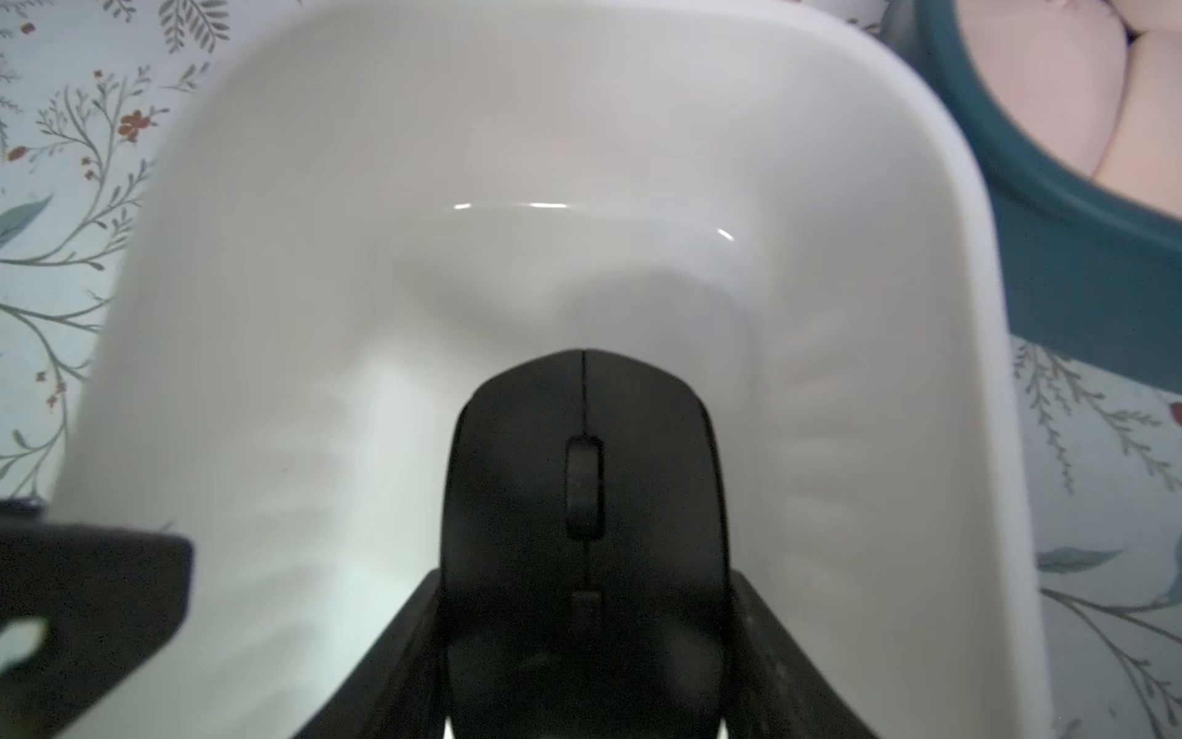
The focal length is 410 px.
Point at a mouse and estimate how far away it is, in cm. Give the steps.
Position in the image: (585, 565)
Endpoints: (441, 544), (726, 544)
Size in the image = 726 - 441 = 285 px
True size: about 6.1 cm
Depth = focal length * true size / size in the image = 410 * 6.1 / 285 = 8.8 cm
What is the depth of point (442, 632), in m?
0.082
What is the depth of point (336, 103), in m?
0.103
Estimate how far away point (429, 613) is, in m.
0.081
